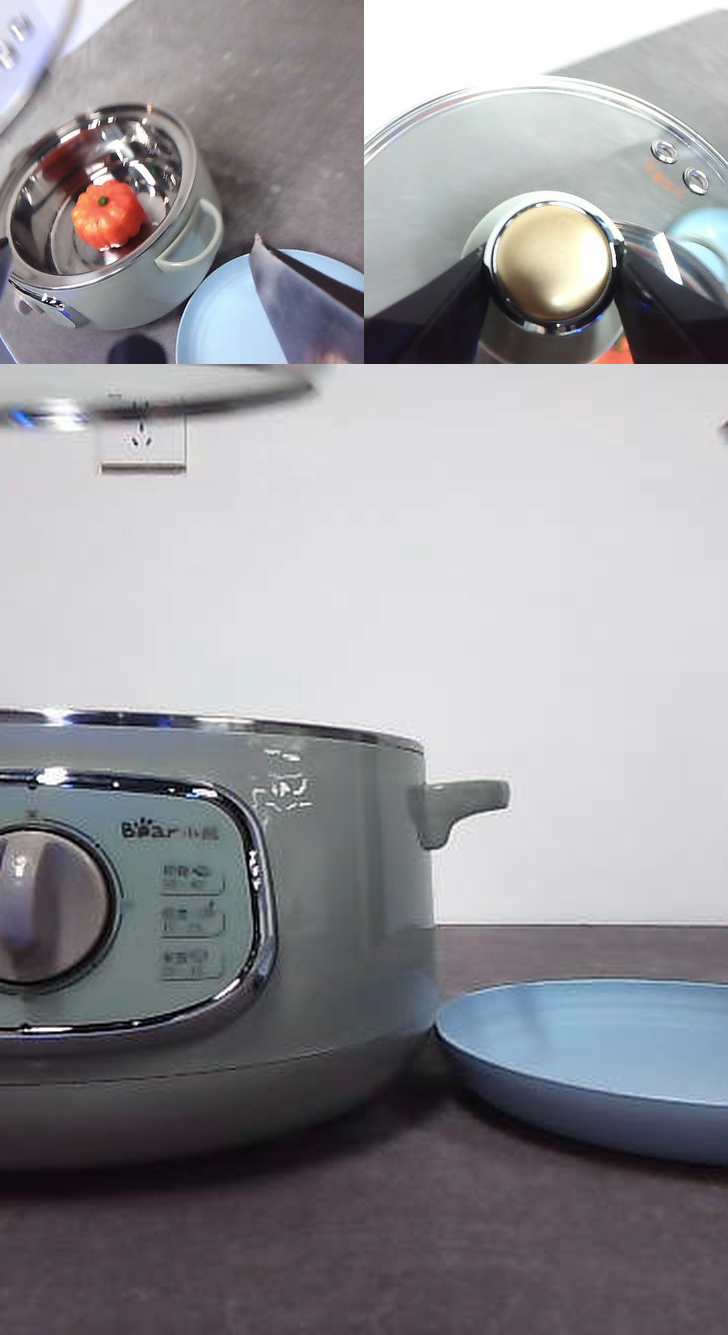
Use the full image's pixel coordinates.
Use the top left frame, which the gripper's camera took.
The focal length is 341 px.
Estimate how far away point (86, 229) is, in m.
0.368
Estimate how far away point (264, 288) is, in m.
0.116
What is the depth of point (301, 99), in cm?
48.8
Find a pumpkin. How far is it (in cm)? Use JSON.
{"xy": [107, 214], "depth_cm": 36.4}
